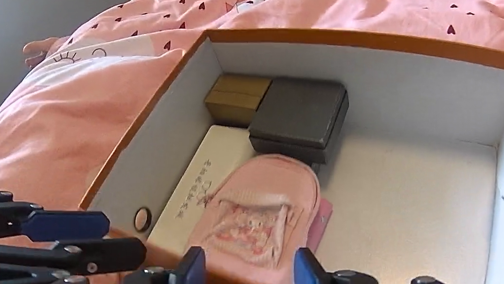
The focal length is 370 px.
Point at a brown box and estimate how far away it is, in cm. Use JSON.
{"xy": [233, 99], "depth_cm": 35.2}
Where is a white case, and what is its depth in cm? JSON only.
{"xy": [225, 147], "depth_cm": 35.8}
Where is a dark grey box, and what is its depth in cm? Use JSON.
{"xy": [298, 119], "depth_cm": 31.5}
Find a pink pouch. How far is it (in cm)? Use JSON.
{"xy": [252, 226], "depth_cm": 27.2}
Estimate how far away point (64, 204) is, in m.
0.31
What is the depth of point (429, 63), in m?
0.26
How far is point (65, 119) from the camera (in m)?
0.35
